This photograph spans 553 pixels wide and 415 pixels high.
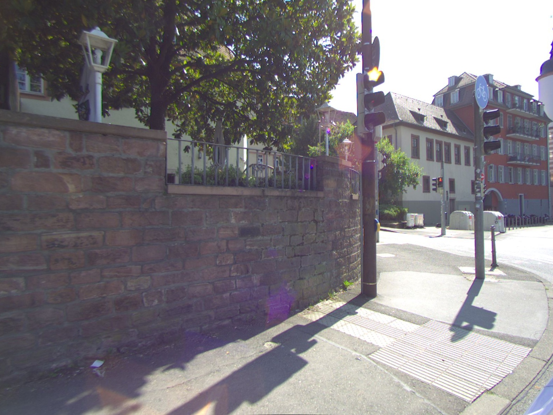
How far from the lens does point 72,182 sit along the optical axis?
2.89m

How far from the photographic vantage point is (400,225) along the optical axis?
2363 cm

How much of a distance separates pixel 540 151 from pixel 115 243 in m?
64.7

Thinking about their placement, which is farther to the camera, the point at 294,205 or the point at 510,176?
the point at 510,176

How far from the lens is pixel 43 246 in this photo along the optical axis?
278 cm

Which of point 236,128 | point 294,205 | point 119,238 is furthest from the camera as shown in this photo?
point 236,128

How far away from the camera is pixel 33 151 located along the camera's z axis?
274 cm

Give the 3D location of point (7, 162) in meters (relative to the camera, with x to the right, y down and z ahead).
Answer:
(-1.99, -0.33, 2.63)

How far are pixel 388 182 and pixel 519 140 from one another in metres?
33.4

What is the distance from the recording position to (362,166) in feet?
16.9

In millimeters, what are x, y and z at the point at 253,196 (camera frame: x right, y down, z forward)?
(-260, -121, 4008)

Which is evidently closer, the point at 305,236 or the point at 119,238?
the point at 119,238

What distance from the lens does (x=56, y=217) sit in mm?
2829

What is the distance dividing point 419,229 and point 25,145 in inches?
910

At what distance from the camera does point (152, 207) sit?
10.8 feet

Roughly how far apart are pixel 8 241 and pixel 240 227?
2008mm

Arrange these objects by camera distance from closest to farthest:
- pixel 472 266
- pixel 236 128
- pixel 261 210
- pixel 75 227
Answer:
1. pixel 75 227
2. pixel 261 210
3. pixel 472 266
4. pixel 236 128

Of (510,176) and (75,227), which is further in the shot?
(510,176)

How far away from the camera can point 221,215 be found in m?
3.73

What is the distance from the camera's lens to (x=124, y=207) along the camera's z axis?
10.3ft

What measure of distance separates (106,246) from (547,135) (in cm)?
6755

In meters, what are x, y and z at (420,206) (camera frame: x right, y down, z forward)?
(14.64, -0.10, 34.16)

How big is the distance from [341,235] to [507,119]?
2080 inches
